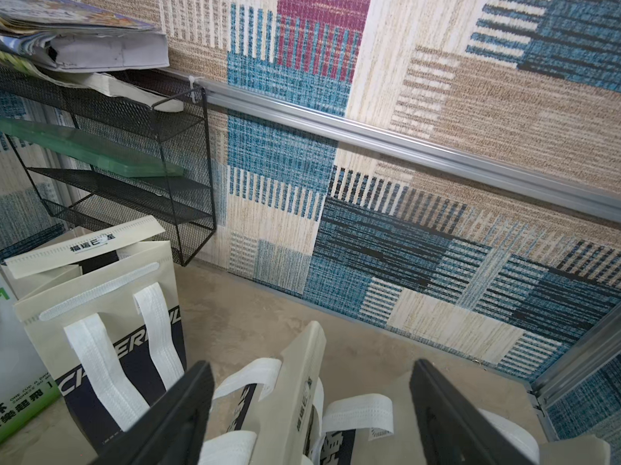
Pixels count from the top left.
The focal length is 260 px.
The point at (29, 30) lies at roughly 0.247 m from the camera.
By my estimate, the point at (260, 350) is 0.510 m from the camera.
From the point at (533, 64) to the point at (382, 133) it is 0.203 m.
Measured point to point, the point at (29, 30) and the point at (61, 420) are 0.449 m apart.
The point at (384, 193) has a depth from the camera of 0.488 m.
From the lens, the point at (357, 96) is about 0.416 m away.
The distance between the lens and the point at (382, 133) is 0.400 m.
